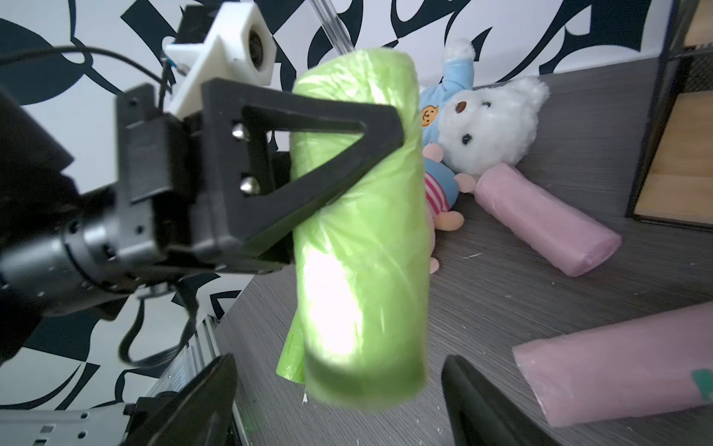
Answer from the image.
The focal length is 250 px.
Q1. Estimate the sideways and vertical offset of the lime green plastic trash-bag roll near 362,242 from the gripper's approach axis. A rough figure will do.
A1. The alignment correction needed for the lime green plastic trash-bag roll near 362,242 in gripper coordinates is 1 centimetre to the right and 4 centimetres up.

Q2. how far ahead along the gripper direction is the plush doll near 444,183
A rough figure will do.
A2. The approach depth from the fingertips to the plush doll near 444,183 is about 27 centimetres.

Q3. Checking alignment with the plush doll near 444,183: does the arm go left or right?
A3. Relative to the gripper, the plush doll near 444,183 is on the right.

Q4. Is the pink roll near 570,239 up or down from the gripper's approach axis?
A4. To aim directly at the pink roll near 570,239, the end effector must shift, in its own frame, down.

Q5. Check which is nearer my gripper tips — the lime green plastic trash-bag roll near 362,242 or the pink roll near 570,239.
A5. The fingertips lie closer to one of the lime green plastic trash-bag roll near 362,242 and the pink roll near 570,239: the lime green plastic trash-bag roll.

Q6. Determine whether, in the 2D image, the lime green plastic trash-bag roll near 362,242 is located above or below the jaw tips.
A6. The lime green plastic trash-bag roll near 362,242 appears above the jaw tips in the 2D image.

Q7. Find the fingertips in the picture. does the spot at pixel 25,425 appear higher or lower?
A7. In the picture, the spot at pixel 25,425 appears lower than the fingertips.

